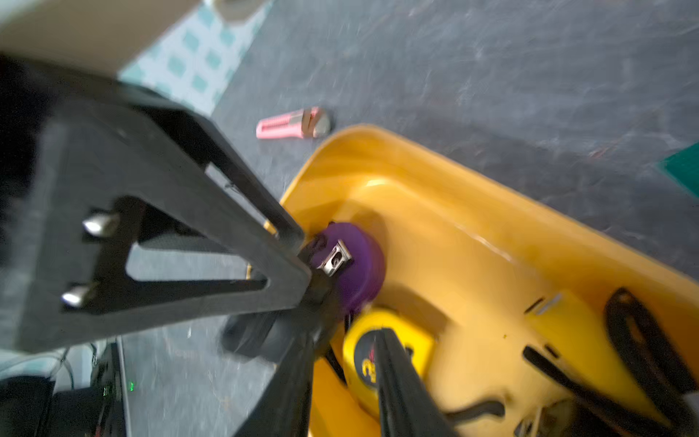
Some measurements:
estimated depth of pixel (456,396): 159mm
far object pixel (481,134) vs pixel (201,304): Pixel (481,134)
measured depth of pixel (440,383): 166mm
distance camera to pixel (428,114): 239mm
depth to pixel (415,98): 252mm
